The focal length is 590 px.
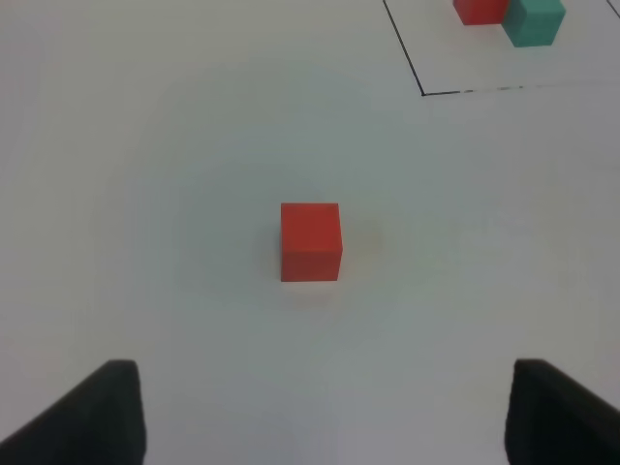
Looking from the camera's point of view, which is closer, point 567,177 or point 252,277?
point 252,277

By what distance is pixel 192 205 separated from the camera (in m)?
0.415

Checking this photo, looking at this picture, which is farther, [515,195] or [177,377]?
[515,195]

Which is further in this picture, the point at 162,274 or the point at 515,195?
the point at 515,195

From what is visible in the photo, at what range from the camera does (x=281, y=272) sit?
0.374m

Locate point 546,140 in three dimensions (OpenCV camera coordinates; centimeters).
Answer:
(18.5, -6.9, 46.1)

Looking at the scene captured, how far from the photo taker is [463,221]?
16.26 inches

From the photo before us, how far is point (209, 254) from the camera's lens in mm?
392

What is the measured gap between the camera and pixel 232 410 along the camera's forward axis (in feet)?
1.082

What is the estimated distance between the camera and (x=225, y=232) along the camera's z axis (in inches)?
15.83

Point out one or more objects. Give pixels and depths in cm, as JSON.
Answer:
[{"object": "red cube", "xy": [310, 241], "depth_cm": 35.6}, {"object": "template", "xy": [475, 63], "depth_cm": 51.5}]

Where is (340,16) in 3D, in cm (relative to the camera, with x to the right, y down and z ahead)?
(3.0, -19.7, 55.1)

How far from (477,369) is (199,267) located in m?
0.183

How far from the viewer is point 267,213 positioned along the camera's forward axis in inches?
16.26

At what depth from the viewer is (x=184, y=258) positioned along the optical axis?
15.32 inches

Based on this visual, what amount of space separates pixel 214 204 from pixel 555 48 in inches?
13.35

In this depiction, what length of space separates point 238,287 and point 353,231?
8.8 centimetres

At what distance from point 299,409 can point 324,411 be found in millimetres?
14
